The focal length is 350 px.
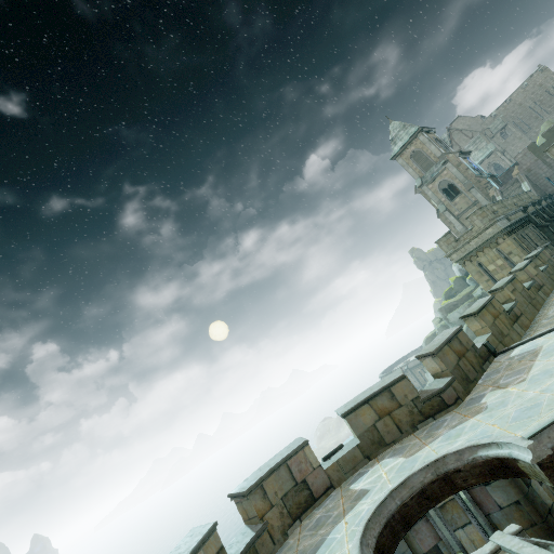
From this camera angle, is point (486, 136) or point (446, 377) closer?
point (446, 377)

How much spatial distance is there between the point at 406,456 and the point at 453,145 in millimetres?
80657

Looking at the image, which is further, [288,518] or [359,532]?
[288,518]

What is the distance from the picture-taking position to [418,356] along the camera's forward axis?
1106cm

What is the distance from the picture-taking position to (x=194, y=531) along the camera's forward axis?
24.5ft

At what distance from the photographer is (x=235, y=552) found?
773 centimetres

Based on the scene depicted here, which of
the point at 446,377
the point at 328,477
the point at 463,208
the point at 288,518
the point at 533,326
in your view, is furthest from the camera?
the point at 463,208

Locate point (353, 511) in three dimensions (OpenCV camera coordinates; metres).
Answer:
(1.64, 5.09, 7.91)

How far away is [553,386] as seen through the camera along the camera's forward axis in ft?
25.1

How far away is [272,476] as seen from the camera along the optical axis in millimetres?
9368

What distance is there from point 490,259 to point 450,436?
20.9 m

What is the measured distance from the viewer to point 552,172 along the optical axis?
129ft

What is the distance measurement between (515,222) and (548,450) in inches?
1017

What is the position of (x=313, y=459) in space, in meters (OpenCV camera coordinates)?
(0.99, 5.10, 10.05)

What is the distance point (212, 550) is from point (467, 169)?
50.5 metres

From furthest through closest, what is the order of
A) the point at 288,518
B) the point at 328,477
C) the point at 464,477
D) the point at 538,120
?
1. the point at 538,120
2. the point at 328,477
3. the point at 288,518
4. the point at 464,477

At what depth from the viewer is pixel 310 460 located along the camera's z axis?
32.8 ft

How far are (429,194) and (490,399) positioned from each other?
1790 inches

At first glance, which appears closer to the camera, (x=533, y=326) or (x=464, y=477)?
(x=464, y=477)

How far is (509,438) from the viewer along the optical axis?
6.62 meters

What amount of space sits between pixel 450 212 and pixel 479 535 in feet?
146

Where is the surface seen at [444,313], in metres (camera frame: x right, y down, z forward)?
(20.25, 4.28, 43.81)

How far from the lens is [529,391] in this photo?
26.7 feet
